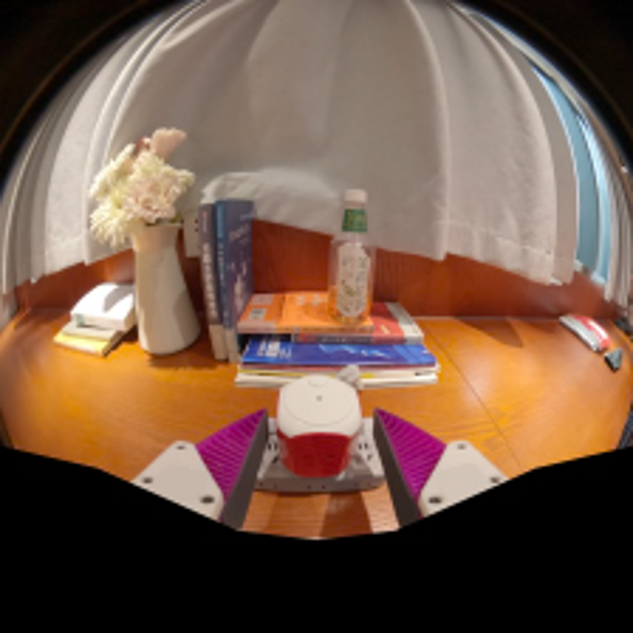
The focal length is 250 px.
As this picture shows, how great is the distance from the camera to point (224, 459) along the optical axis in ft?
0.303

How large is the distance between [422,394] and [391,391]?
4.6 centimetres

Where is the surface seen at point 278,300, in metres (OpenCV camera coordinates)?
(-0.072, -0.028, 0.459)

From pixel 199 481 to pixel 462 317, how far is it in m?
0.624

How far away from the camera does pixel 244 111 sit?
0.347m

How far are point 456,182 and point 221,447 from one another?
0.572 meters

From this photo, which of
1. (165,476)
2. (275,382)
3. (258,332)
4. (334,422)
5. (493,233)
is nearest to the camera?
(165,476)

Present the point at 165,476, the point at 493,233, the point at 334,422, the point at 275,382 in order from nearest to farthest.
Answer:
1. the point at 165,476
2. the point at 334,422
3. the point at 275,382
4. the point at 493,233

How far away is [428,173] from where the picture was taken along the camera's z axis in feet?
0.981

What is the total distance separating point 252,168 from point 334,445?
48.7 cm

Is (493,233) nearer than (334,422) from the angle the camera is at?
No

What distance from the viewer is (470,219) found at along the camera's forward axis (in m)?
0.424

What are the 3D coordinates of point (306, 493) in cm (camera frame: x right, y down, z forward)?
(-1.0, 16.5, 18.5)

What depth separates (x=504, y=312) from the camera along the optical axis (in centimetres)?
54.5

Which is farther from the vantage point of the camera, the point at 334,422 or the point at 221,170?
the point at 221,170

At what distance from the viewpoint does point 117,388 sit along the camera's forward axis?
274 mm

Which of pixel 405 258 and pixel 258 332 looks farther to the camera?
pixel 405 258

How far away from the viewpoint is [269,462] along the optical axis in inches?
7.28

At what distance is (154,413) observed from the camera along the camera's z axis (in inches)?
9.82

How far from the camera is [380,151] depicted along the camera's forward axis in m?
0.350

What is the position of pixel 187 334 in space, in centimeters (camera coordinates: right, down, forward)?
(-22.6, 3.3, 39.1)

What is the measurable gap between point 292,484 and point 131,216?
13.56 inches
